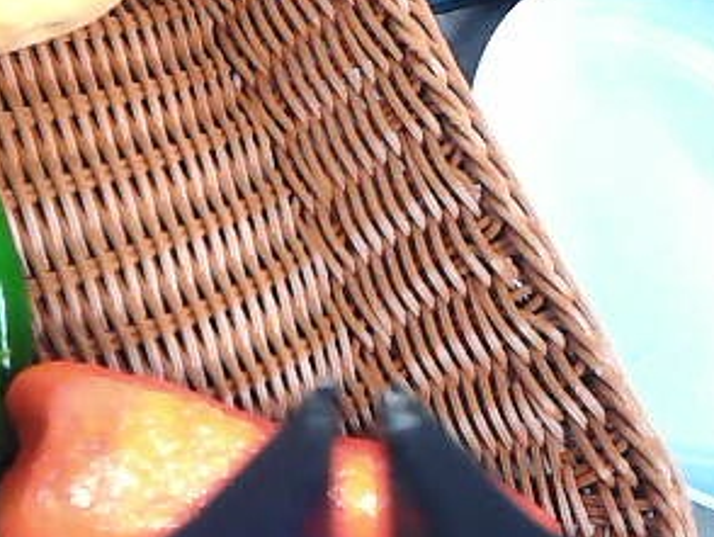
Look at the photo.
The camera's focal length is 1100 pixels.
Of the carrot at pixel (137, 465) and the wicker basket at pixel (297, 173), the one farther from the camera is the wicker basket.
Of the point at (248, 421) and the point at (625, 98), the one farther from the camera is the point at (625, 98).
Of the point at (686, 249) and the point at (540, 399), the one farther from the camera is the point at (686, 249).
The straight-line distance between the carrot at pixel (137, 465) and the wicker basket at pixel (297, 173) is 121 mm.
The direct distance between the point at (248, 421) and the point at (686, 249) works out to 214 mm.
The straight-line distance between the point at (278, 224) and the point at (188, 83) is 48 mm.
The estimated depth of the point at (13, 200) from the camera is 283 mm.
